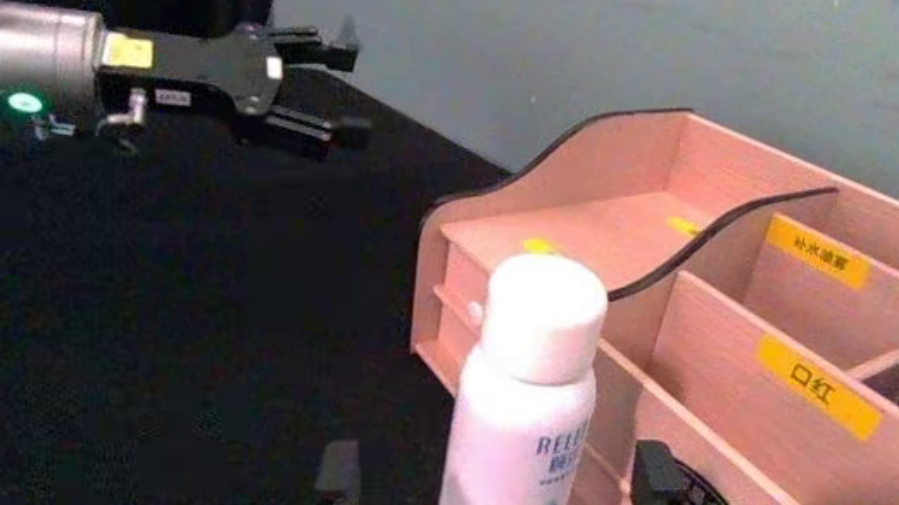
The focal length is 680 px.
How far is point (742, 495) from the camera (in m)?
0.221
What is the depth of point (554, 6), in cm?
58.7
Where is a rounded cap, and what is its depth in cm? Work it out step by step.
Position in the image: (547, 302)
Opposite edges: (534, 381), (553, 255)
Size in pixels = sqrt((553 - 534)**2 + (381 - 255)**2) = 127 px
True size ~ 3.9 cm
Distance from the camera = focal length * true size / size in pixels = 680 * 3.9 / 127 = 20.9 cm
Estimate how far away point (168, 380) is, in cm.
35.5
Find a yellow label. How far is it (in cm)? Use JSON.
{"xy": [798, 371], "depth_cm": 25.9}
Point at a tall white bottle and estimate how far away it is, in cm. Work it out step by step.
Position in the image: (525, 402)
Opposite edges: (452, 420), (580, 448)
Size in pixels = sqrt((580 - 452)**2 + (448 - 420)**2) = 131 px
True size ~ 4.1 cm
Distance from the camera = focal length * true size / size in pixels = 680 * 4.1 / 131 = 21.3 cm
